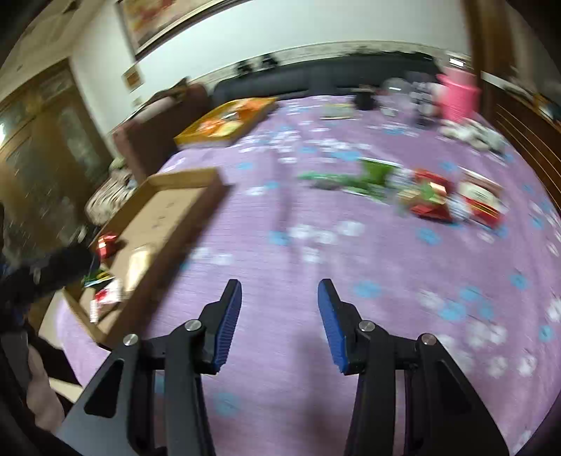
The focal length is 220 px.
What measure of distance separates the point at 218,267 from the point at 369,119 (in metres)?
0.442

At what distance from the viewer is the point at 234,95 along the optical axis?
1.376 meters

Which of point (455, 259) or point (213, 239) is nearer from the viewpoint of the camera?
point (455, 259)

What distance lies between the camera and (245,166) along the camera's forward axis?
0.368m

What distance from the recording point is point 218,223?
0.914ft

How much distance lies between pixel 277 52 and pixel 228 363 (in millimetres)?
1853

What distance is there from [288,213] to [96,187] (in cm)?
335.1

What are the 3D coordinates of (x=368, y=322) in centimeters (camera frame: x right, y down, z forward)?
(3.6, 3.7, 7.6)

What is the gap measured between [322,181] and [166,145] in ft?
4.736

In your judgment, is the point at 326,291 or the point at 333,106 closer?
the point at 326,291

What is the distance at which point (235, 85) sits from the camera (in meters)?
1.345

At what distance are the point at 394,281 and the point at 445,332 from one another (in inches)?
2.64

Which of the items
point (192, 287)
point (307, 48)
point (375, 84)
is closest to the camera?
point (192, 287)

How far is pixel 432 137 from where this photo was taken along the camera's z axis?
0.309 metres

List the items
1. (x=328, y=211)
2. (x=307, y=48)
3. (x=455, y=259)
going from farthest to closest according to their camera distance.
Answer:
(x=307, y=48) → (x=328, y=211) → (x=455, y=259)

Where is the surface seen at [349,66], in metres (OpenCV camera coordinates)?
(0.463, -1.085, 1.060)

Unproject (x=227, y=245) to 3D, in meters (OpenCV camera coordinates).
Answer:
(-0.060, 0.016, 0.247)

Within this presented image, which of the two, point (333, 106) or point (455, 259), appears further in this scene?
point (333, 106)

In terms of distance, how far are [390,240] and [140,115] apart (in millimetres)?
1526

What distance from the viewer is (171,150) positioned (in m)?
1.332

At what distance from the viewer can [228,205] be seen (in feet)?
0.988

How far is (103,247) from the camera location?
0.272 metres

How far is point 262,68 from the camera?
130.8cm
